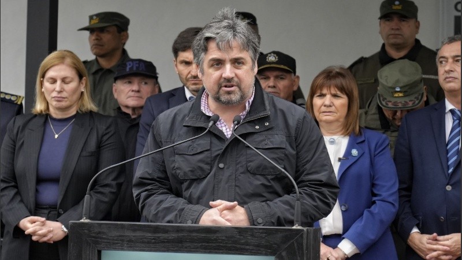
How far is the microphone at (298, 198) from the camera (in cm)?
453.8
